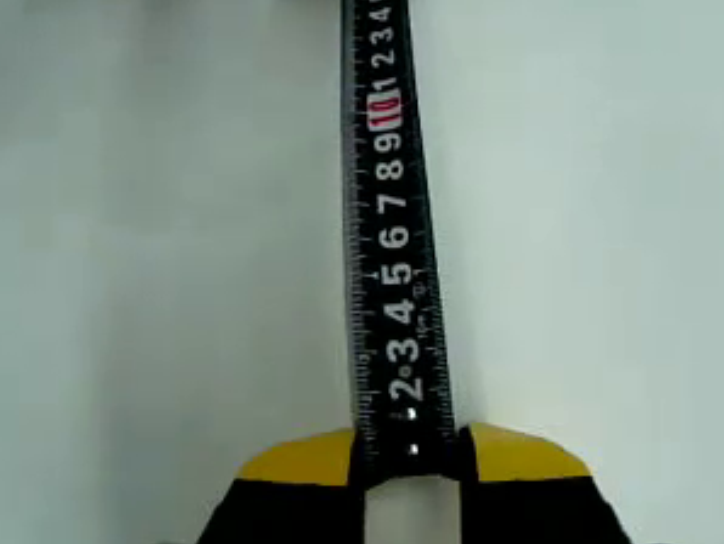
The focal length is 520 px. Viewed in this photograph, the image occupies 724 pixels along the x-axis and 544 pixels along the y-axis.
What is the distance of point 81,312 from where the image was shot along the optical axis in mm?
154

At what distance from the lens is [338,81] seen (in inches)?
6.38

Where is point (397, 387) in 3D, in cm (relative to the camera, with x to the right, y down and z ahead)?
(0.8, 2.7, 12.0)

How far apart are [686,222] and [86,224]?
198mm

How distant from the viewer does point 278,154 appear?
0.519ft

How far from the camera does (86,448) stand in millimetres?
143

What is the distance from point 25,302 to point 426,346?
14.0 centimetres

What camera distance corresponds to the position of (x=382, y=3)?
0.502 ft

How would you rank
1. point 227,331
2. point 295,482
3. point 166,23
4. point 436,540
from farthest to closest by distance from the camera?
1. point 166,23
2. point 227,331
3. point 436,540
4. point 295,482

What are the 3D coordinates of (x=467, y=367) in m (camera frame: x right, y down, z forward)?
(0.028, 0.027, 0.136)

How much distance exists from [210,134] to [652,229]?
14.5 cm

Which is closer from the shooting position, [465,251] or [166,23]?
[465,251]

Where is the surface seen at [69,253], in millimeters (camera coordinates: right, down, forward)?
(-102, -2, 159)

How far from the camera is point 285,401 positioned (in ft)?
0.459

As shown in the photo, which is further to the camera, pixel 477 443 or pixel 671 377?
pixel 671 377

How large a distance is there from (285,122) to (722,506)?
0.185 meters

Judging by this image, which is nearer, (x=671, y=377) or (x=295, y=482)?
(x=295, y=482)

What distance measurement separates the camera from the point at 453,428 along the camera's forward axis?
0.116 metres

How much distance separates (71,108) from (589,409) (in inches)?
8.25

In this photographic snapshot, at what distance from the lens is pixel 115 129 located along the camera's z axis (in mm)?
169

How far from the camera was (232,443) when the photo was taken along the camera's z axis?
139 mm

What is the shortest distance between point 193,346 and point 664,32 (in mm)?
197

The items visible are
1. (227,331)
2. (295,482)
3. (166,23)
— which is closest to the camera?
(295,482)
